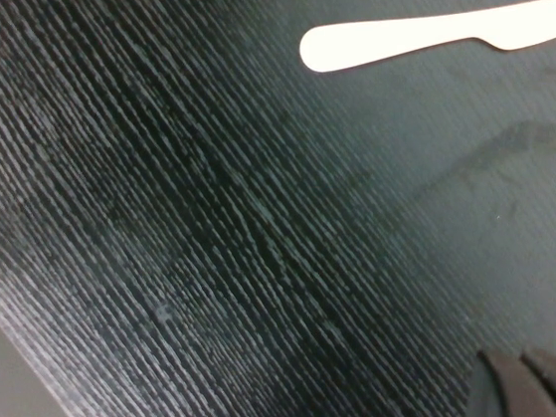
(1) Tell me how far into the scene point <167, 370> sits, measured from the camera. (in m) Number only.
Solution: 0.307
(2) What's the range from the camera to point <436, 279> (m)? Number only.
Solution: 0.325
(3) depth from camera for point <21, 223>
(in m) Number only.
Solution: 0.304
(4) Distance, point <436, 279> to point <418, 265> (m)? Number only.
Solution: 0.012
